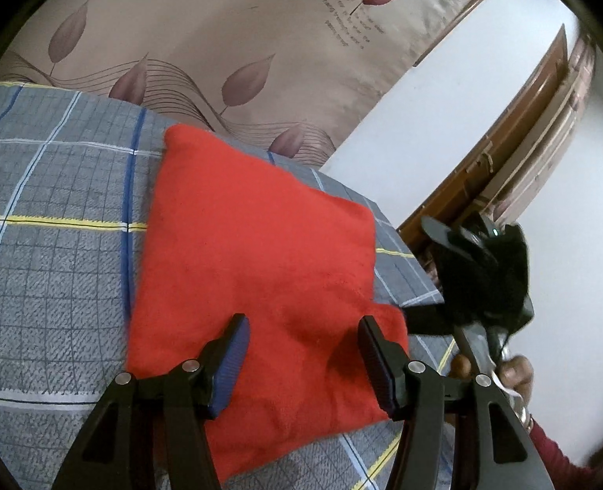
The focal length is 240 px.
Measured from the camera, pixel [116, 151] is 17.2 centimetres away.
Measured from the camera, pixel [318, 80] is 31.4 centimetres away.
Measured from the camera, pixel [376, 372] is 8.0 centimetres away.
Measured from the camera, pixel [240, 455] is 7.3 centimetres away.
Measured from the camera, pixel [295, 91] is 31.7 centimetres away.
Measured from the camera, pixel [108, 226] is 12.6 centimetres away.
